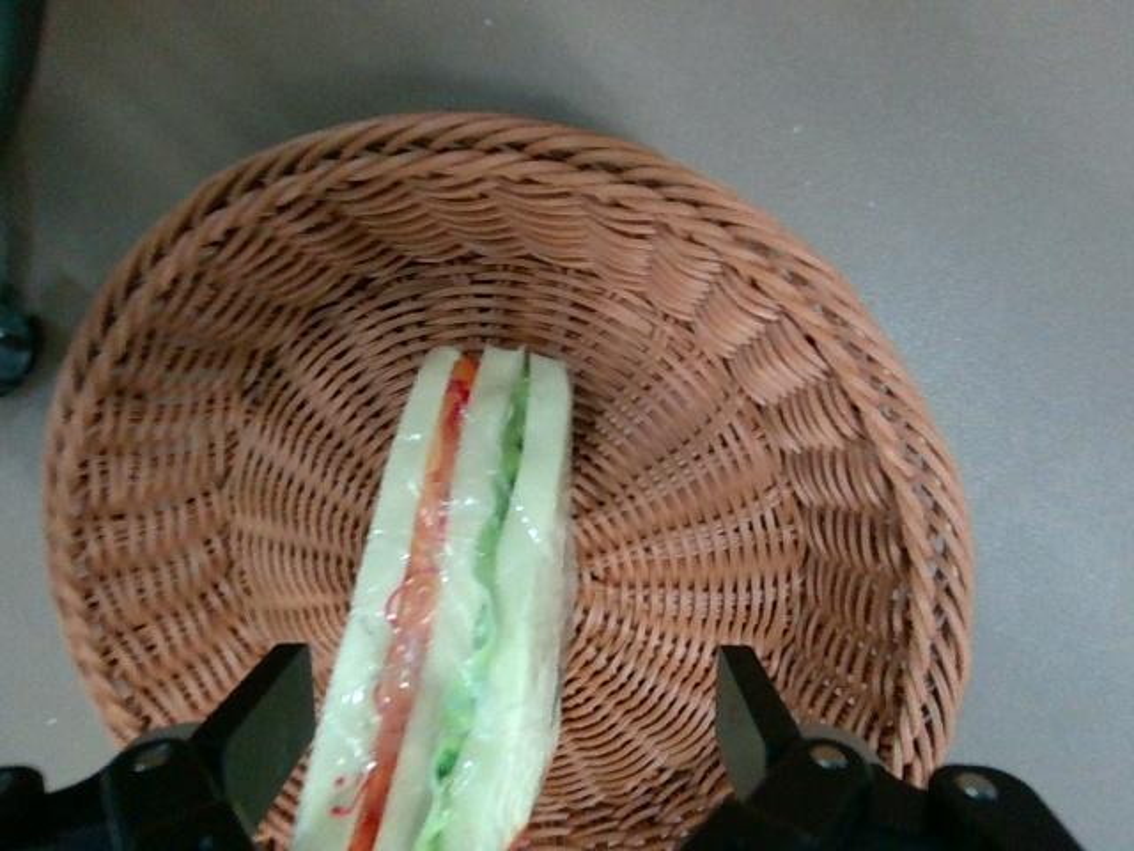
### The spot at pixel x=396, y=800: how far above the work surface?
about 120 mm

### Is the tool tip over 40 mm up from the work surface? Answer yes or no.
yes

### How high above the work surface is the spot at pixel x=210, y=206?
about 54 mm

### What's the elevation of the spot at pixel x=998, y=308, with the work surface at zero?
about 0 mm

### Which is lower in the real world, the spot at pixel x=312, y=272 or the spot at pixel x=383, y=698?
the spot at pixel x=312, y=272

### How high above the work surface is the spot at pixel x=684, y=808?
about 23 mm

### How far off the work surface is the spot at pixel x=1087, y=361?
about 0 mm

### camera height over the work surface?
about 238 mm

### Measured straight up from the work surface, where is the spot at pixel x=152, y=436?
about 36 mm

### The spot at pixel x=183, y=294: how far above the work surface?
about 48 mm

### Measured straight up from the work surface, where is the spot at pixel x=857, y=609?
about 35 mm

